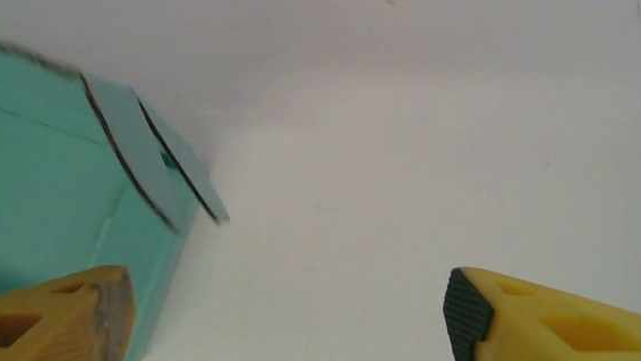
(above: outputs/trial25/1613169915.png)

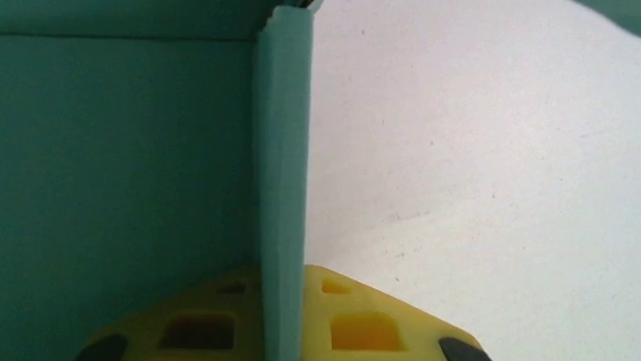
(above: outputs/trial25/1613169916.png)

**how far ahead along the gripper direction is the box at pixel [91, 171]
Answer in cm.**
0.9 cm.

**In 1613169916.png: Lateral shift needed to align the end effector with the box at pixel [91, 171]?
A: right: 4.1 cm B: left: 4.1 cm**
B

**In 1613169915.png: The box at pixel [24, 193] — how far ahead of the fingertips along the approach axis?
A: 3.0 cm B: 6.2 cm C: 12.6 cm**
C

